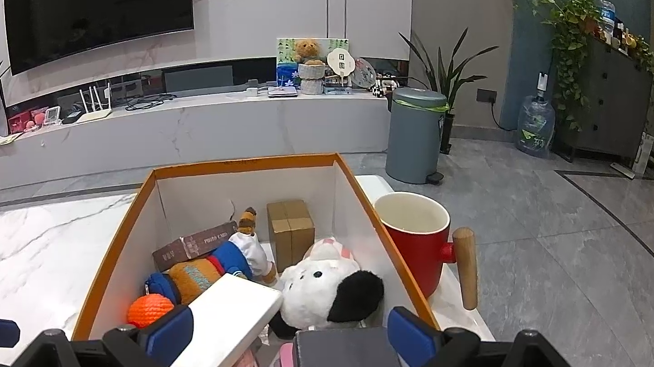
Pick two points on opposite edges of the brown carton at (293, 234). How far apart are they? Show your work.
Physical size ≈ 4.7 cm
Edges: (270, 238), (314, 231)
Apparent size = √((314 - 270)² + (238 - 231)²) = 45 px
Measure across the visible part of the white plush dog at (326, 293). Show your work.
Physical size ≈ 9.6 cm
Edges: (277, 337), (359, 265)
Apparent size = √((359 - 277)² + (337 - 265)²) = 109 px
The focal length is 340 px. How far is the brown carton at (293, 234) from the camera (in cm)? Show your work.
Distance from the camera = focal length · physical size / apparent size = 340 · 4.7 / 45 = 35.5 cm
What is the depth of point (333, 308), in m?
0.257
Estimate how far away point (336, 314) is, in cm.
25.6
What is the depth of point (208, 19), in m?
1.529
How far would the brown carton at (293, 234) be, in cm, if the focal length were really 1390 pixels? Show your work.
Distance from the camera = focal length · physical size / apparent size = 1390 · 4.7 / 45 = 145.2 cm
